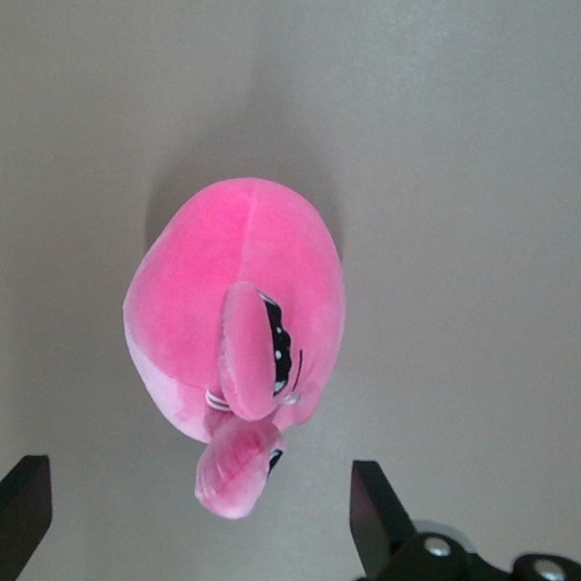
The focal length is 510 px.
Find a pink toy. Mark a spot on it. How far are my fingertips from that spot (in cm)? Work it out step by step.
Where the fingertips would meet: pixel (201, 491), depth ≈ 16.4 cm
Pink toy: pixel (234, 300), depth ≈ 23.4 cm
Forward = object depth - fingertip depth = 23.4 - 16.4 = 7.0 cm
Right of the fingertips ≈ 1.1 cm
Down from the fingertips ≈ -6.2 cm
Distance = √(forward² + right² + down²) = √(7.0² + 1.1² + (-6.2)²) = 9.4 cm
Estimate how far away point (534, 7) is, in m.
0.330
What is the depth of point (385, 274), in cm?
39.5
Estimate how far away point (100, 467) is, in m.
0.491
